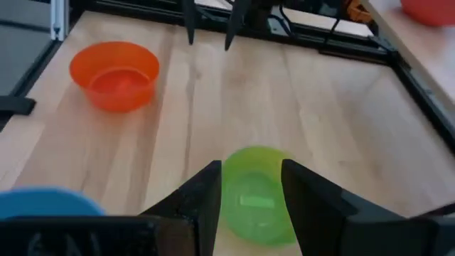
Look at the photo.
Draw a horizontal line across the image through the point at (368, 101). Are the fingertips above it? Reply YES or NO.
NO
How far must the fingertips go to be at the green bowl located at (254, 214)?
approximately 18.7 cm
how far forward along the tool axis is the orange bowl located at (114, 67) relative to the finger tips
approximately 27.7 cm
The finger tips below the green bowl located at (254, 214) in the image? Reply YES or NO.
NO
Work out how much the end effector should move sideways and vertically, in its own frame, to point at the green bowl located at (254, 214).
right: 2.1 cm / down: 13.6 cm
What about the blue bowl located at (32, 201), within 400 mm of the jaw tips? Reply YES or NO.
YES
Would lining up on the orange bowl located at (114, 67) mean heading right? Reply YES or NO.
NO
